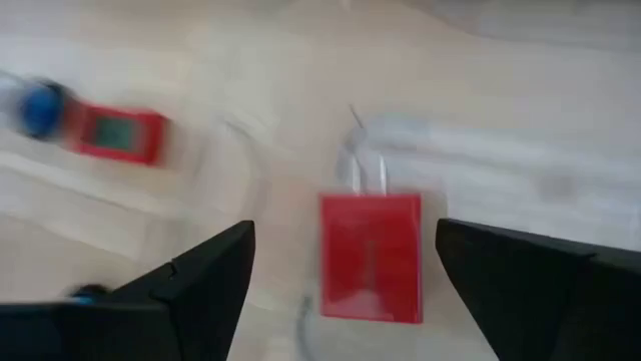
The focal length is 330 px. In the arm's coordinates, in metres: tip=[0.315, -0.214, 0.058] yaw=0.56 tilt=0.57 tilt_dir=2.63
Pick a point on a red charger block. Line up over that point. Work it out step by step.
Red charger block: pixel (371, 225)
Where the gripper would land: (367, 232)
Error right in the picture ≈ 0.002 m
Error up in the picture ≈ 0.003 m
Picture right, in the arm's axes = (cos(yaw), sin(yaw)) = (cos(0.56), sin(0.56)) = (0.847, 0.531)
Picture up, in the arm's axes = (-sin(yaw), cos(yaw)) = (-0.531, 0.847)
Move = error right · picture right + error up · picture up = 0.002 · (0.847, 0.531) + 0.003 · (-0.531, 0.847) = (0.000, 0.004) m
New position = tip + move = (0.315, -0.214) + (0.000, 0.004) = (0.315, -0.210) m
Length of the move = √(0.000² + 0.004²) = 0.004 m
Already lined up (within 0.02 m)? 0.004 < 0.02, so yes
